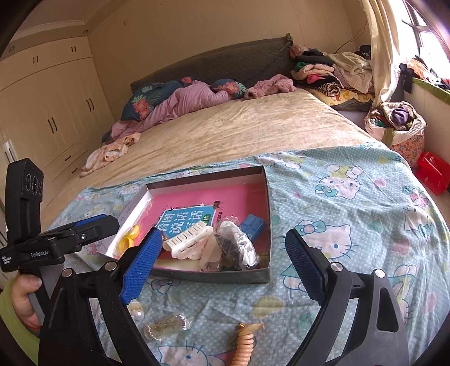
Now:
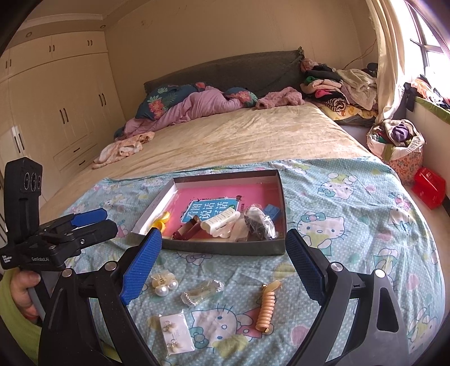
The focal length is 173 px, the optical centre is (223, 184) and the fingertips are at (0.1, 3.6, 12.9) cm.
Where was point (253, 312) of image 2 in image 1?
[227, 355]
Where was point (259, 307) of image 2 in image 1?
[234, 351]
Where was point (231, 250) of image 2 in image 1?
[201, 277]
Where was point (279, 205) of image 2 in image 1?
[264, 213]
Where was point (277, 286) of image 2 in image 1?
[258, 327]
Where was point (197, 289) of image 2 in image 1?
[160, 325]
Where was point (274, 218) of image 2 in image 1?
[256, 235]
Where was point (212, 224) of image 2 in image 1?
[175, 246]
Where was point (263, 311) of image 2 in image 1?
[238, 354]
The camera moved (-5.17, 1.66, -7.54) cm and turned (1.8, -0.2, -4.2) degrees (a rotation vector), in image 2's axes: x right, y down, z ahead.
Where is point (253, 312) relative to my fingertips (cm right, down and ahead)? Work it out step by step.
Match in image 1: (227, 355)
Lens distortion: too large to triangulate
Depth by eye ~ 19.0 cm
Right of the camera ~ 4.2 cm
Down from the camera ~ 17.8 cm
Offset = (right, down, depth) - fingertips = (4.2, 17.8, 19.0) - (0.1, 3.6, 12.9) = (4.1, 14.2, 6.1) cm
Between the fingers? no
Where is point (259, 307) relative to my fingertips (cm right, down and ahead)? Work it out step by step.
Match in image 1: (234, 351)
Lens distortion: too large to triangulate
Depth by eye ~ 19.5 cm
Right of the camera ~ 5.1 cm
Down from the camera ~ 17.3 cm
Offset = (right, down, depth) - fingertips = (5.1, 17.3, 19.5) - (0.1, 3.6, 12.9) = (5.0, 13.7, 6.6) cm
Between the fingers? no
